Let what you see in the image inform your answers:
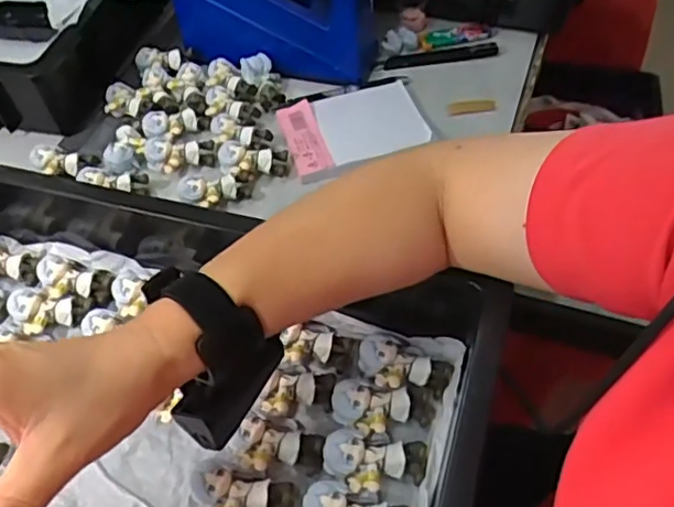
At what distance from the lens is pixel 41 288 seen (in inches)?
18.62

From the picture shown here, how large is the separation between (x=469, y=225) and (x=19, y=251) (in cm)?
35.2

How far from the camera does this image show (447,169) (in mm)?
344

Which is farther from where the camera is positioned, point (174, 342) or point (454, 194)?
point (454, 194)

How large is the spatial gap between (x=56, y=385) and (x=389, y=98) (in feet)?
1.26

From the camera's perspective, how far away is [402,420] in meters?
0.41

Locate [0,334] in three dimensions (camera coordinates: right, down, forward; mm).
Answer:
(-235, 57, 442)

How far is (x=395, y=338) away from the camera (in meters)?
0.43

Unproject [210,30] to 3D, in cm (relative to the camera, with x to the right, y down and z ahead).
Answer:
(-11.4, -20.2, 57.2)

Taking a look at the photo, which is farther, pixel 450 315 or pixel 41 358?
pixel 450 315

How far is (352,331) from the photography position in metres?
0.44

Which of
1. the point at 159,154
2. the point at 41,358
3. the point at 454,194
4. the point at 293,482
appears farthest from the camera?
the point at 159,154

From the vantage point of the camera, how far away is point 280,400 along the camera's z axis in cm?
40.6

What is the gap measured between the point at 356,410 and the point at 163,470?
12.9cm

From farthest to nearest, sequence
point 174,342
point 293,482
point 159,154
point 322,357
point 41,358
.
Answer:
1. point 159,154
2. point 322,357
3. point 293,482
4. point 174,342
5. point 41,358

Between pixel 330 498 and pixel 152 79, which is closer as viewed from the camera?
pixel 330 498

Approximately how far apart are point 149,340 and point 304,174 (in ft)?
0.85

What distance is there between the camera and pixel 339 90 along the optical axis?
21.90 inches

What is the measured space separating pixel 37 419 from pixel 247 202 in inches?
11.68

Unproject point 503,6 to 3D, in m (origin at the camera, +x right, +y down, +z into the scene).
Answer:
(0.147, -0.218, 0.557)

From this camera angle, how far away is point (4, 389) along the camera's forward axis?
24.8cm

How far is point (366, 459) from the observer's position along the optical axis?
383 mm

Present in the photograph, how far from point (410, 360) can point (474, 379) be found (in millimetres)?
79
